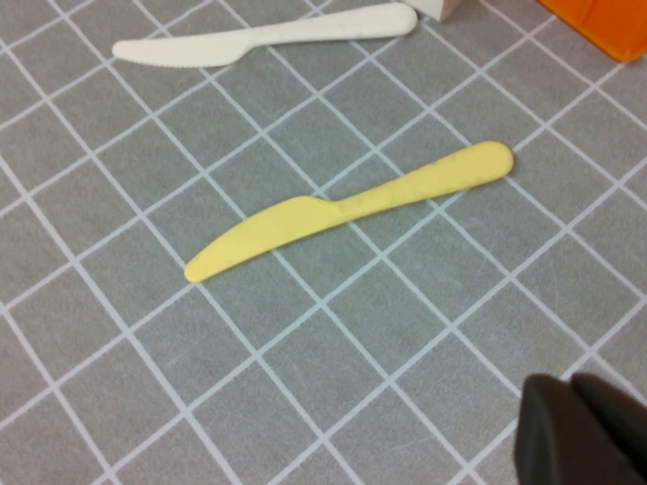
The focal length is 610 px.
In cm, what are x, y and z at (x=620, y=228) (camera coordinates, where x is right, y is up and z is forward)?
(15.0, 1.4, 31.1)

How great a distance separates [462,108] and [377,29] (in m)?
0.071

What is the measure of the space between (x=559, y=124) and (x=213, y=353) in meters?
0.221

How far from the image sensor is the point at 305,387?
282 millimetres

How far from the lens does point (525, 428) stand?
0.373 ft

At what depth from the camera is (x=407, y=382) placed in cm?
28.2

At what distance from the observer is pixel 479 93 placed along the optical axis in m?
0.347

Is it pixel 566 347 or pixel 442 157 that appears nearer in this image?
pixel 566 347

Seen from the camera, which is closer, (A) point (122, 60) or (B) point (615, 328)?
(B) point (615, 328)

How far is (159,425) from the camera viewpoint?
0.911 feet

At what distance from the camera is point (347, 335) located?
0.957 feet

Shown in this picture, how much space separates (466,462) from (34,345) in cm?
20.7

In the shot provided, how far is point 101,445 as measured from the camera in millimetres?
275

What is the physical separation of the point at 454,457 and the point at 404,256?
9.7 cm

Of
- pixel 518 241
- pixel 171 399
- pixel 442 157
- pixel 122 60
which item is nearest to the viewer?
pixel 171 399

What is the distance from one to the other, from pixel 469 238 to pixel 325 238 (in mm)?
73

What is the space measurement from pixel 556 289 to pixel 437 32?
0.555 ft

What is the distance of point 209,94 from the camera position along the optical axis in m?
0.351

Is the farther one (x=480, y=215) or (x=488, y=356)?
(x=480, y=215)

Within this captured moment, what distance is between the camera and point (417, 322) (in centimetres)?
29.3

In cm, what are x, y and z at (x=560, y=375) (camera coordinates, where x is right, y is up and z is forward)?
(10.9, -5.4, 28.1)

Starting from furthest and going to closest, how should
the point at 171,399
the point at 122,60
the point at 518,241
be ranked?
1. the point at 122,60
2. the point at 518,241
3. the point at 171,399

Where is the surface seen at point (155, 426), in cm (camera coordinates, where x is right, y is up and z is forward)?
(-7.5, -7.6, 27.8)
